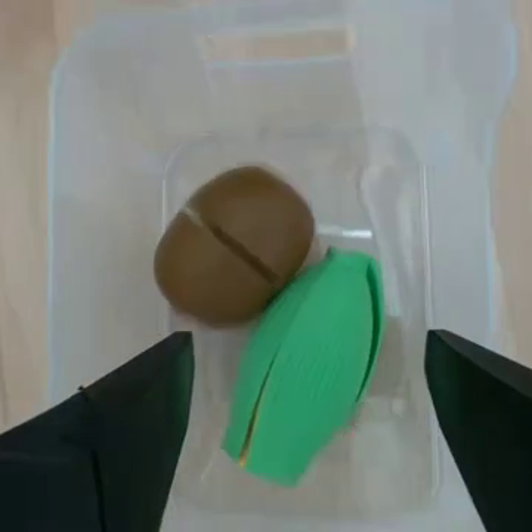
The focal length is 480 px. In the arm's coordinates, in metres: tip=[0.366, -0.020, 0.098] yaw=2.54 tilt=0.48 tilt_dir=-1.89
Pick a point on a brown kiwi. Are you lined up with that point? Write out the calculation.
Brown kiwi: pixel (234, 244)
Spot straight below the gripper: (317, 336)
Offset right in the image ~ -0.030 m
Offset up in the image ~ 0.034 m
Image right, in the arm's axes = (cos(yaw), sin(yaw)) = (cos(2.54), sin(2.54)) = (-0.824, 0.566)
Image up, in the arm's axes = (-sin(yaw), cos(yaw)) = (-0.566, -0.824)
Move = offset right * image right + offset up * image up = -0.030 * (-0.824, 0.566) + 0.034 * (-0.566, -0.824) = (0.005, -0.045) m
Target = tip + move = (0.366, -0.020) + (0.005, -0.045) = (0.371, -0.065) m
Distance to move = sqrt(0.005**2 + (-0.045)**2) = 0.045 m
Lined up (within 0.02 m)? 0.045 >= 0.02, so no
